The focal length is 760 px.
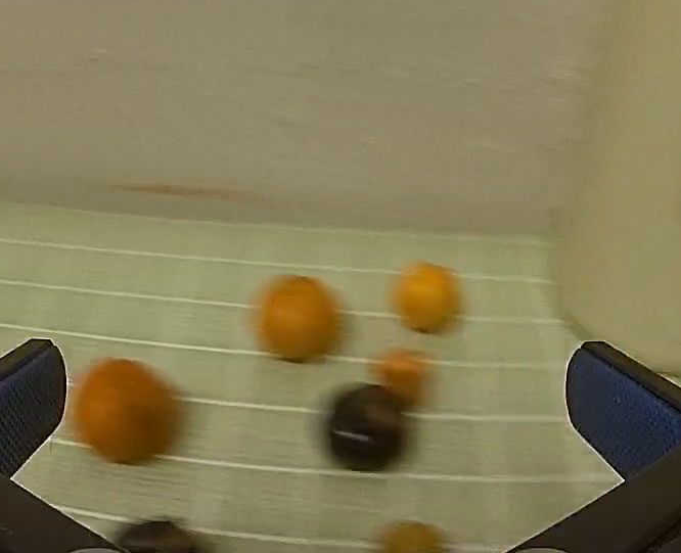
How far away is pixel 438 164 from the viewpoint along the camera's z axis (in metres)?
0.434

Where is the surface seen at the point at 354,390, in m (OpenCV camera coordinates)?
(0.006, 0.046, 0.304)

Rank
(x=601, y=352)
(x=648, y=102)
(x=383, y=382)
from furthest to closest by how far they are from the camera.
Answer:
(x=383, y=382) → (x=648, y=102) → (x=601, y=352)

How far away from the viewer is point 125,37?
397 millimetres

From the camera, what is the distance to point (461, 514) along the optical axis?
283 millimetres

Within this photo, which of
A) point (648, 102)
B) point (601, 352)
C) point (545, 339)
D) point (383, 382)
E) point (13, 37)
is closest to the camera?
point (601, 352)

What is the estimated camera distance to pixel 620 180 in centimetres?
30.8

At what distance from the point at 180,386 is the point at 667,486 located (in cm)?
28.0

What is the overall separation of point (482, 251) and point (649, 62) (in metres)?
0.165

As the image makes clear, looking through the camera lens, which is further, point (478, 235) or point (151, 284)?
point (478, 235)

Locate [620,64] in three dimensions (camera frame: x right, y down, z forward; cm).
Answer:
(11.8, -8.6, 29.5)

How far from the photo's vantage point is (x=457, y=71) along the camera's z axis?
399 millimetres

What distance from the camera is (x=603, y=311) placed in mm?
343

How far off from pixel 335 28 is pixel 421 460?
22.6cm

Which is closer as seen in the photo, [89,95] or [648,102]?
[648,102]

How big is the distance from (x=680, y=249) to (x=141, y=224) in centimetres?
28.7

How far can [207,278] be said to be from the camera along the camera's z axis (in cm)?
39.3

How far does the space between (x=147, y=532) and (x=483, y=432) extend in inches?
5.77

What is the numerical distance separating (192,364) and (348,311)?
82 mm

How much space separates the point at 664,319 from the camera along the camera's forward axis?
322mm

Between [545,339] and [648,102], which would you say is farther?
[545,339]

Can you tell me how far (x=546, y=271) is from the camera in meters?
0.405

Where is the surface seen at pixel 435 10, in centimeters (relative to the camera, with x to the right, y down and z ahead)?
(5.0, -13.8, 38.0)
